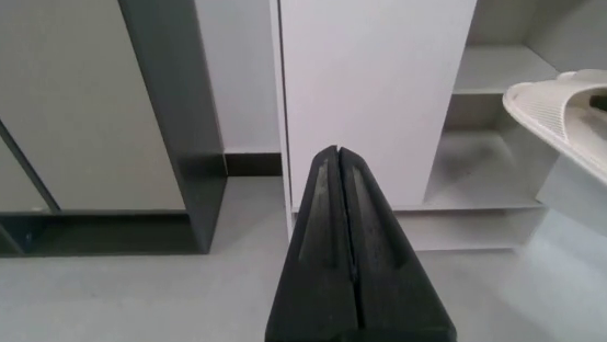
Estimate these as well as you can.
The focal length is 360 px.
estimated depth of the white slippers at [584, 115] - 324 millimetres.
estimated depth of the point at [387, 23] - 404 millimetres.
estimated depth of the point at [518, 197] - 591 millimetres.
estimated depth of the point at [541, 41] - 581 millimetres.
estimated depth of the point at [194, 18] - 599 millimetres.
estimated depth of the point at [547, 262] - 661 millimetres.
